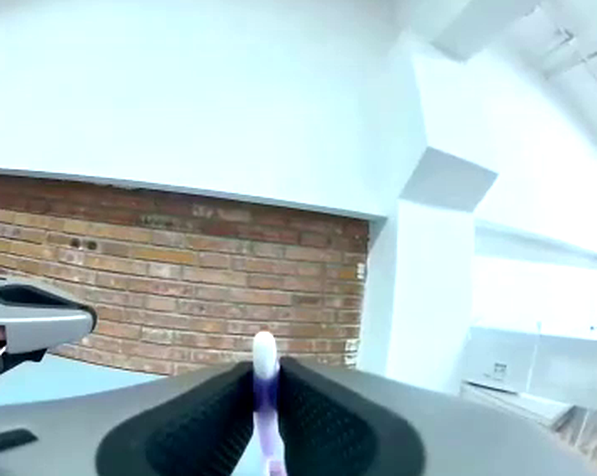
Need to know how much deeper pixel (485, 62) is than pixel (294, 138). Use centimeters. 42.0 centimeters
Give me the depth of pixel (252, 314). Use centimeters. 87.1 centimeters
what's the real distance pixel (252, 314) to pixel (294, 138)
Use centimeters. 63.3 centimeters
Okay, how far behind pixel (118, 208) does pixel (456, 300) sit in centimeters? 14.4 centimeters
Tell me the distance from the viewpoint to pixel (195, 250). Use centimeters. 83.1 centimeters
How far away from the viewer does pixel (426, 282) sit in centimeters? 86.9 centimeters
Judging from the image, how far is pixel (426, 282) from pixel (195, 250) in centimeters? 82.9 centimeters
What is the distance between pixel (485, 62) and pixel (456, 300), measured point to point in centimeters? 151.9 centimeters
